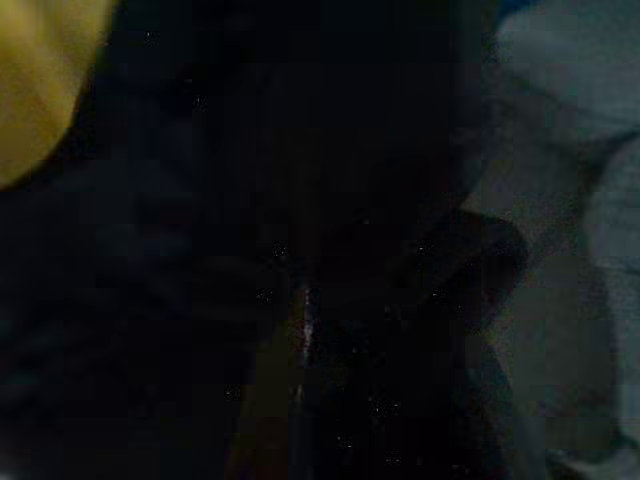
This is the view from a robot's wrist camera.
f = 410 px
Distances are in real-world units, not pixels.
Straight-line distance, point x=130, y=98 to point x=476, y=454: 11.3 centimeters.
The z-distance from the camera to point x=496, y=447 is 5.8 centimeters.
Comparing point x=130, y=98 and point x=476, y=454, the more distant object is point x=130, y=98.
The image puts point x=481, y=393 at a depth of 6.4 centimeters.
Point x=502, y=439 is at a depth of 5.9 centimeters.
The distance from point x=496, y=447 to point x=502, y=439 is 0.2 centimeters.
